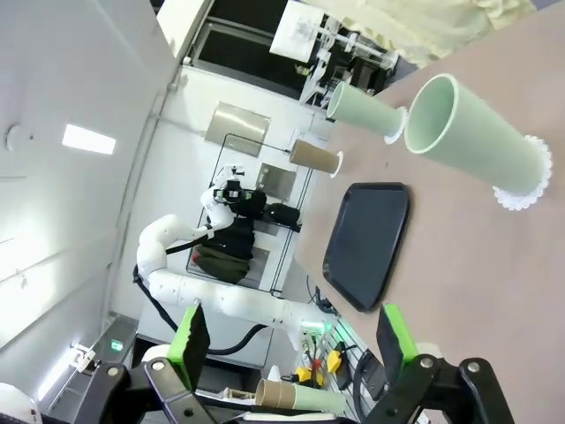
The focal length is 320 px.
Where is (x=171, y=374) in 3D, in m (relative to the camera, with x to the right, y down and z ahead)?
(-0.037, 0.050, 0.092)

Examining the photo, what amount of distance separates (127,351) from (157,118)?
331.7cm

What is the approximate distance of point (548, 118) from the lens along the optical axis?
27.2 centimetres

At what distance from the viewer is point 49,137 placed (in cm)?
198.6

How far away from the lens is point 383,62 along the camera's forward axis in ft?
9.421

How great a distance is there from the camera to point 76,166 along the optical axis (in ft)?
8.355

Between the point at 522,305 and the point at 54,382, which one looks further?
the point at 54,382

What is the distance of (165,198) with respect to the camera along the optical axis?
432.6 cm

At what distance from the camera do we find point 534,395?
0.206 m

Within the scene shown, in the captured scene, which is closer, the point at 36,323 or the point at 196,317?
the point at 196,317

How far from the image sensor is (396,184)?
0.599 m

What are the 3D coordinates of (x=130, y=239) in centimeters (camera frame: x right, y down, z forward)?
(-226.1, 28.5, 433.3)

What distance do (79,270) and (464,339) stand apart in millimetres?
3749

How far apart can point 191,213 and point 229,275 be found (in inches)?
41.28

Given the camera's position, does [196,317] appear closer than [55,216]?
Yes

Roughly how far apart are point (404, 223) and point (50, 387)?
12.439ft

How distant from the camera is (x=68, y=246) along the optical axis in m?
2.728
